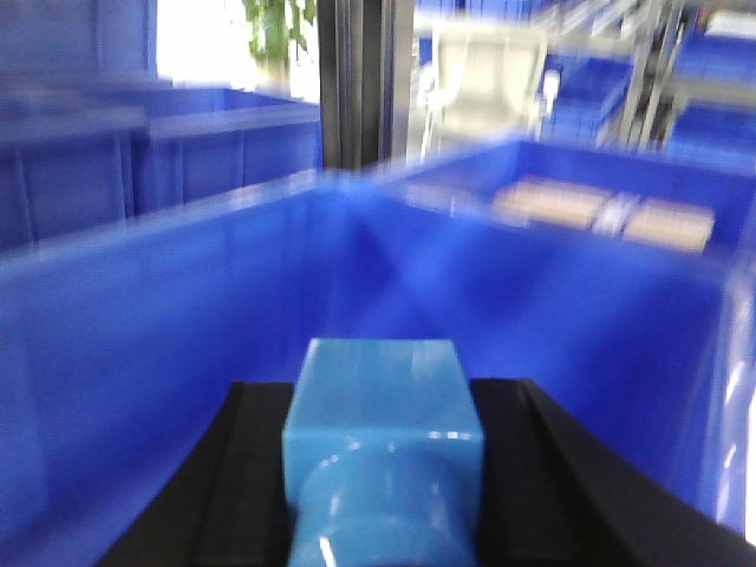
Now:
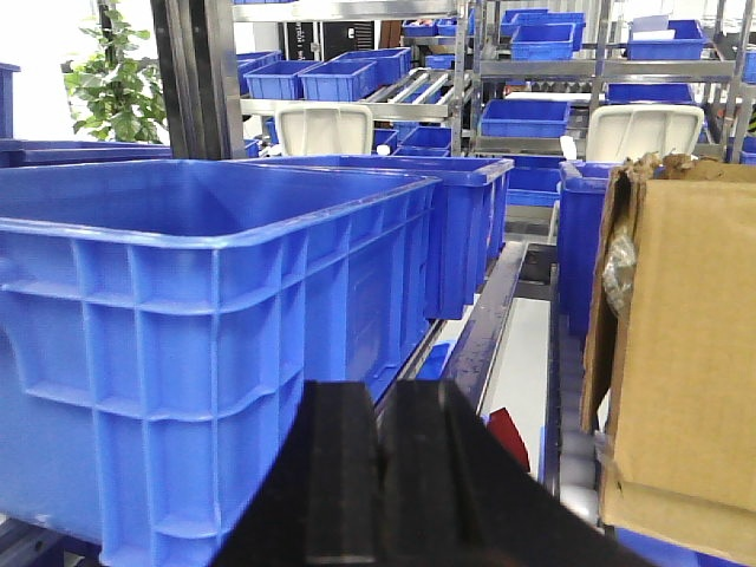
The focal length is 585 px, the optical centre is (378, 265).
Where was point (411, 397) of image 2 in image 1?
on the gripper
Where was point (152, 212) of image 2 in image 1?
[293, 266]
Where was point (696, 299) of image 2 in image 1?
out of view
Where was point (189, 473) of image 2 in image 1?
out of view
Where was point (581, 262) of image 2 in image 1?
out of view
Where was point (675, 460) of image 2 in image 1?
out of view
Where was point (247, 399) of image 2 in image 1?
out of view
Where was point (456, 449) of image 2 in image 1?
on the gripper
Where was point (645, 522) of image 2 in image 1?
out of view
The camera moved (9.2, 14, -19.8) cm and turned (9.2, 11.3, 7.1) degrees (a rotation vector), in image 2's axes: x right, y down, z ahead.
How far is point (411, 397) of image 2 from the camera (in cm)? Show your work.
In image 1: it moves with the camera, so can't triangulate
Depth: about 10.7 cm
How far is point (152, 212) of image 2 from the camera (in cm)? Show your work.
In image 1: (293, 266)
Lens distortion: small
Corrected for the turn = (293, 266) rotated by (-9.2, -11.3, -7.1) degrees = (175, 382)
Parallax in y = 382 - 212 = 170 px
Pixels from centre = 382 - 265 = 117 px
Depth = (focal length * move down - pixels from centre * move ahead) / parallax = (585 * 14 - 117 * (-19.8)) / 170 = (8190 - (-2316.6)) / 170 = 10506.6 / 170 = 61.8 cm
